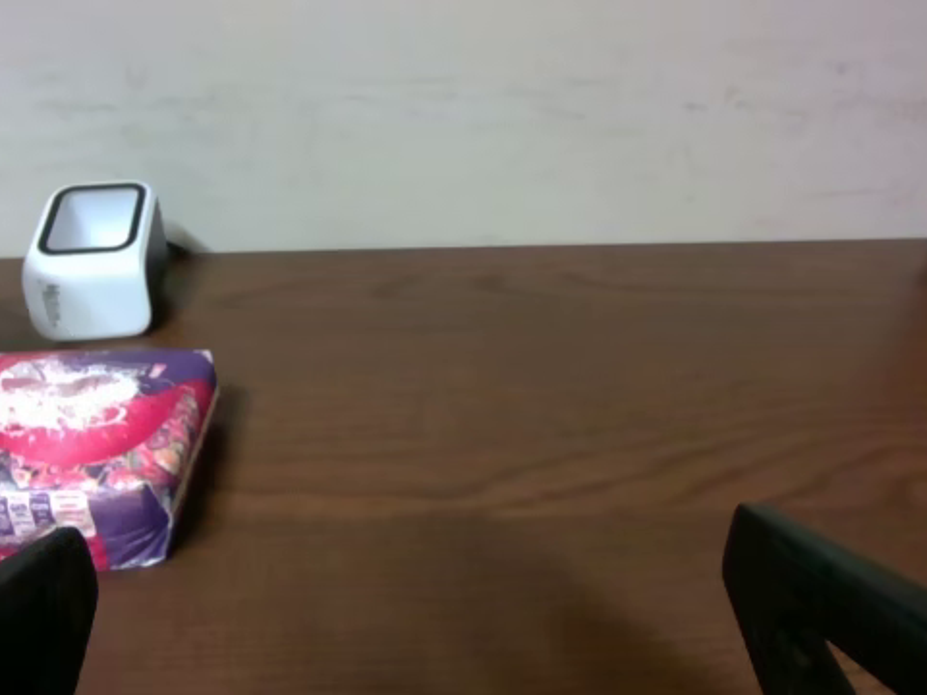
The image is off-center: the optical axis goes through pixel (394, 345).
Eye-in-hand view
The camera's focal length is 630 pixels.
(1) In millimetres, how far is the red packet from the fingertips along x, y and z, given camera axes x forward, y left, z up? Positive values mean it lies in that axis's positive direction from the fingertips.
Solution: (182, 150, -16)
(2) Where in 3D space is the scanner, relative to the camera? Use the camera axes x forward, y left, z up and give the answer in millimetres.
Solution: (452, 217, 64)
